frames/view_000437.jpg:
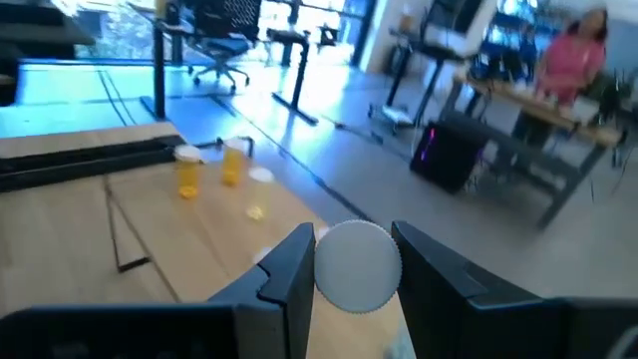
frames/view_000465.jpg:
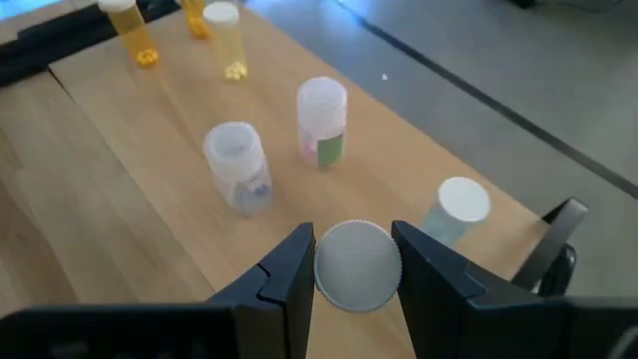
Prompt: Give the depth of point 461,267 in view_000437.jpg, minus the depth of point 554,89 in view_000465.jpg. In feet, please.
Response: -5.6 ft

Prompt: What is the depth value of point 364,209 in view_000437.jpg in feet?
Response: Approx. 7.3 ft

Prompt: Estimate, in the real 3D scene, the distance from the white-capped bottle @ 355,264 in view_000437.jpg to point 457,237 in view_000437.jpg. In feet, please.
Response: Approx. 7.7 ft

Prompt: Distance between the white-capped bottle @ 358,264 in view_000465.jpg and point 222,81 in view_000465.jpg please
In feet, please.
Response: Approx. 0.8 ft

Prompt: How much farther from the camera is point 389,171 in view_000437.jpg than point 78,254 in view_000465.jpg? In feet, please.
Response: 8.1 ft

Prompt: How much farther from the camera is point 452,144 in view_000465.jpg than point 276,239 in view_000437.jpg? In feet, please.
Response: 3.8 ft

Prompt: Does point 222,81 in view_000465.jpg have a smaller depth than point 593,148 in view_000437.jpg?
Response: Yes

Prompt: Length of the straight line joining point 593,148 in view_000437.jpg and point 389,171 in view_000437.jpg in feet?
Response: Approx. 5.0 ft

